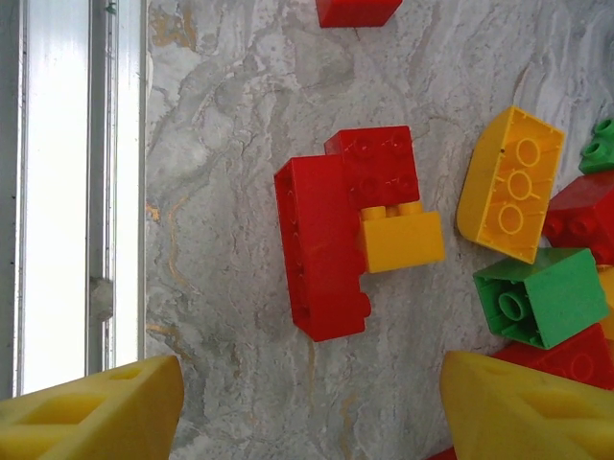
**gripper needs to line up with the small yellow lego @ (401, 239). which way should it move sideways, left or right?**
Right.

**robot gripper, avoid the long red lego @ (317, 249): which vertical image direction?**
Down.

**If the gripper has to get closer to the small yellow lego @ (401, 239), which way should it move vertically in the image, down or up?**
Up.

